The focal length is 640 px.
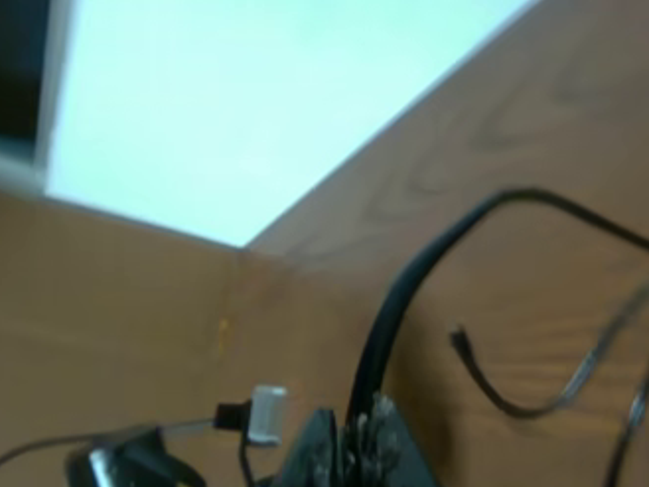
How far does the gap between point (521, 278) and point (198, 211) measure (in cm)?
70.7

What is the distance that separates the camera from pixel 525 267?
445 mm

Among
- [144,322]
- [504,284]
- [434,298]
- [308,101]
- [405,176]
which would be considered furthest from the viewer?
[144,322]

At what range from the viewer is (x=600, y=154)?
1.335 ft

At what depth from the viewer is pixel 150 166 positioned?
946 millimetres

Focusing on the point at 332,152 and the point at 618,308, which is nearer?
the point at 618,308

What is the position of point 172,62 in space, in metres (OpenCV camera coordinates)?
(-0.169, -0.203, 0.711)

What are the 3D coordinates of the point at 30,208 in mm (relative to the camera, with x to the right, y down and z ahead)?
(-475, -58, 1043)

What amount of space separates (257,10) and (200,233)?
0.597 metres

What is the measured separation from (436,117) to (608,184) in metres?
0.256

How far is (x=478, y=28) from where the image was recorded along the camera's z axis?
1.908 feet

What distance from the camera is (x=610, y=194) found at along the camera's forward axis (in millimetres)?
390

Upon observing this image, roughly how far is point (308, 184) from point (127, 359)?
0.430m

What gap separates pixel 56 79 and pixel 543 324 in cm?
64.7

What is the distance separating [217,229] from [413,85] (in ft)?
1.780

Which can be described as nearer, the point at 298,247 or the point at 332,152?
the point at 332,152

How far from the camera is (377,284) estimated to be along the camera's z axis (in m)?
0.646

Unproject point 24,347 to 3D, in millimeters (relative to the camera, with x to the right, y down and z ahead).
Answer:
(-459, 160, 992)

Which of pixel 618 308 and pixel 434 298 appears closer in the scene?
pixel 618 308

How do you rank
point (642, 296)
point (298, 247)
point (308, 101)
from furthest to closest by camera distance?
point (298, 247) → point (308, 101) → point (642, 296)

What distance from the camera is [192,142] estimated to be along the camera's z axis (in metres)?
0.862

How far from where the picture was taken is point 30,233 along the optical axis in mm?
1034

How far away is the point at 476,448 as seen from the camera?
0.444m
